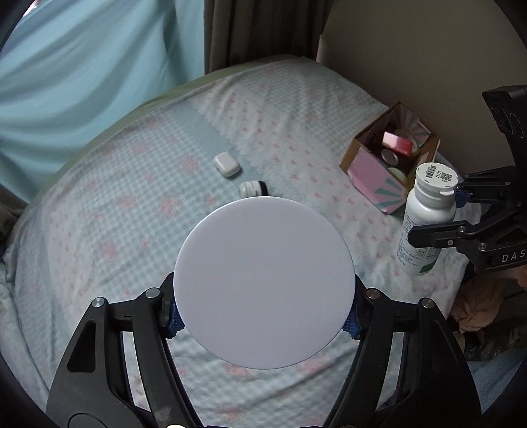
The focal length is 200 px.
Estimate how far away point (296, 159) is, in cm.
45.9
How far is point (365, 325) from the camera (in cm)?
6.0
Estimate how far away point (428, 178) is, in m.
0.115
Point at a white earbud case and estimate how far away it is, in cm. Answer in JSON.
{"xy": [226, 165], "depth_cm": 42.2}
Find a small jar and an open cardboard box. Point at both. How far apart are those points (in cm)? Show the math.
Small jar: at (252, 189), depth ≈ 36.1 cm
Open cardboard box: at (372, 171), depth ≈ 37.4 cm
Gap in the image plane ≈ 24.8 cm
Depth gap = 37.4 − 36.1 = 1.3 cm
Distance = √(gap in the image plane² + depth gap²) = √(24.8² + 1.3²) = 24.8 cm
